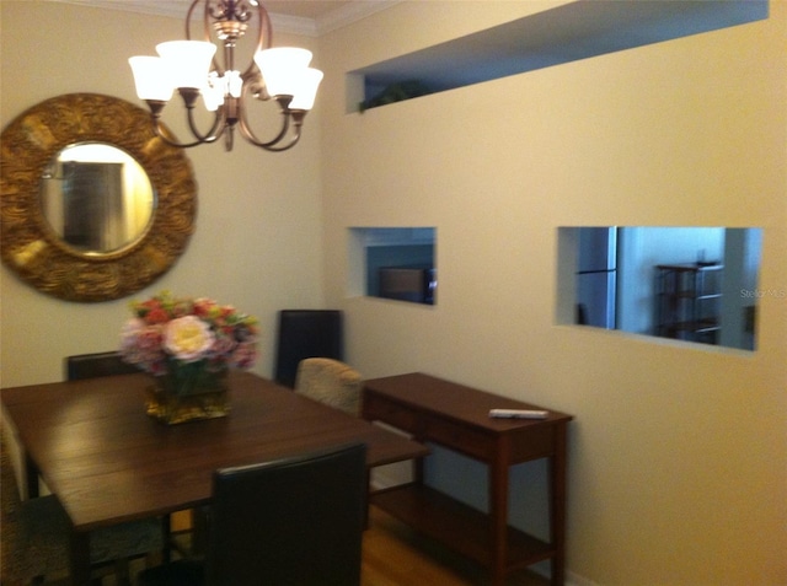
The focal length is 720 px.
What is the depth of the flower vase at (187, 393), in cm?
255.3
